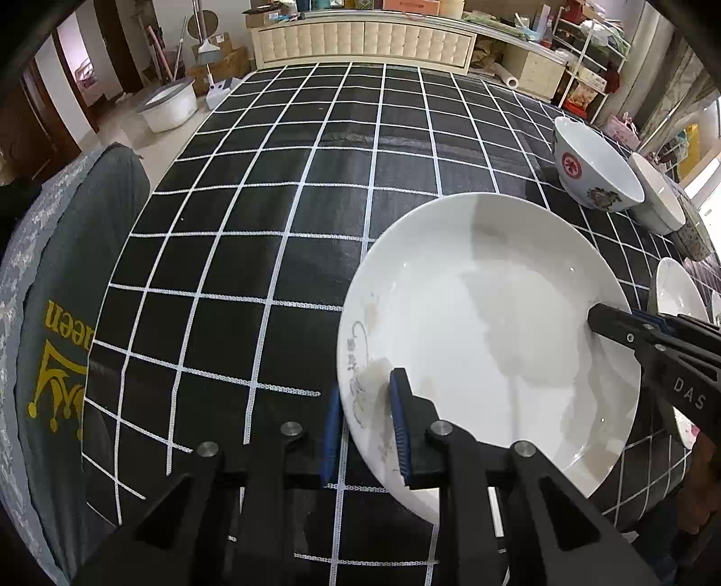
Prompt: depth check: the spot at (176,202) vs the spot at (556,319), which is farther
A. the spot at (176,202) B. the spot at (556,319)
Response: A

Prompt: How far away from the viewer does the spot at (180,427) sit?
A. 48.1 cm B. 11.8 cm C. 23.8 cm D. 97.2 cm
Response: B

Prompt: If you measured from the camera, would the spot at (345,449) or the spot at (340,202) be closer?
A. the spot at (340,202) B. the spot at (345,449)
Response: B

